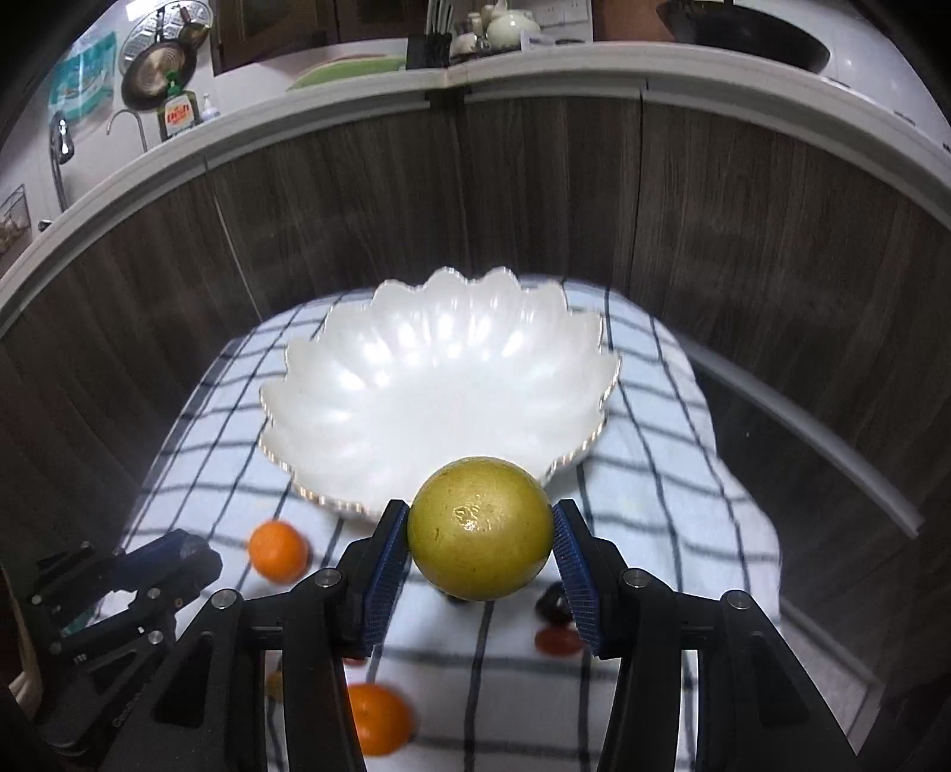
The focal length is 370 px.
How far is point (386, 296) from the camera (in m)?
0.36
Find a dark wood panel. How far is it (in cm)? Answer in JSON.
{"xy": [535, 196], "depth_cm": 51.1}
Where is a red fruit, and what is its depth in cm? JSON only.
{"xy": [557, 640], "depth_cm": 17.0}
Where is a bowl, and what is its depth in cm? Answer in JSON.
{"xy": [333, 410], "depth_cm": 31.7}
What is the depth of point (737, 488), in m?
0.23
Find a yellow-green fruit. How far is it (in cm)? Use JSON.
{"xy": [480, 527], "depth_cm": 9.3}
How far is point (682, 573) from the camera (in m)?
0.18
